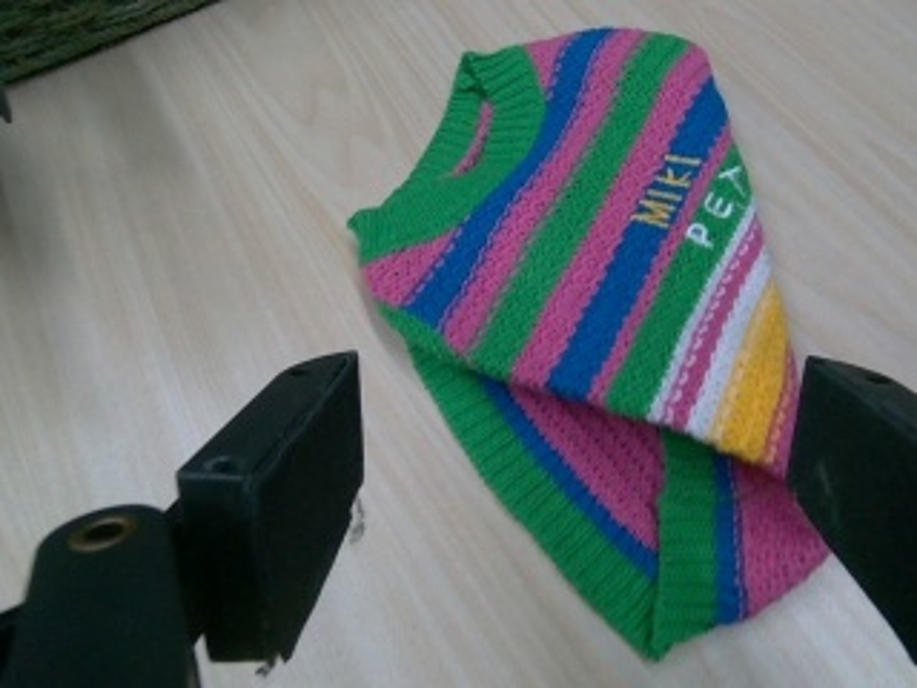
Prompt: 5 centimetres wide hole, the striped knit pass or not
Answer yes or no.
Response: no

Prompt: How far off is the striped knit from whoever took this picture? Tell me briefly.
Response: Relative to the camera, the striped knit sits at a depth of 21.7 centimetres.

